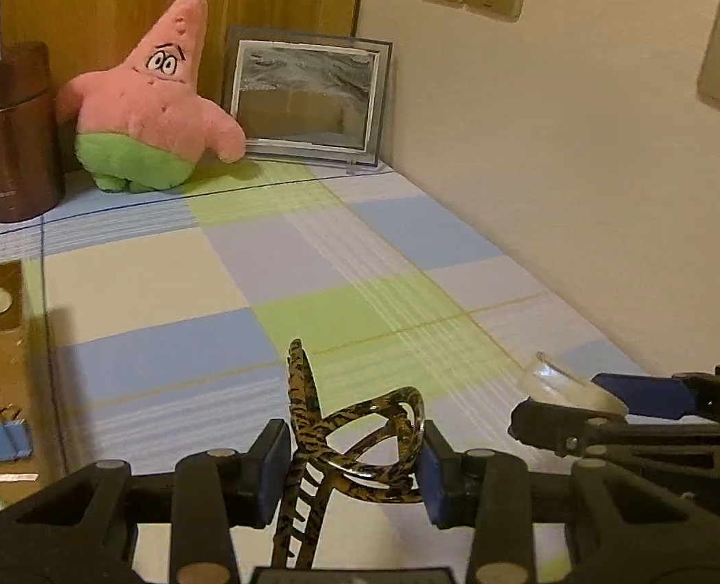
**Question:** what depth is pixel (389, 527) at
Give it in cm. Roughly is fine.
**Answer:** 27 cm

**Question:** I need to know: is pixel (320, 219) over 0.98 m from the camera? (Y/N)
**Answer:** N

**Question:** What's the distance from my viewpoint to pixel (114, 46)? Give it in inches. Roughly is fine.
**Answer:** 21 in

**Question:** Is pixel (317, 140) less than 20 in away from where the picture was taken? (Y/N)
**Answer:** N

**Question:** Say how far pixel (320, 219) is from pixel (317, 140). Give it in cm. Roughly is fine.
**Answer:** 16 cm

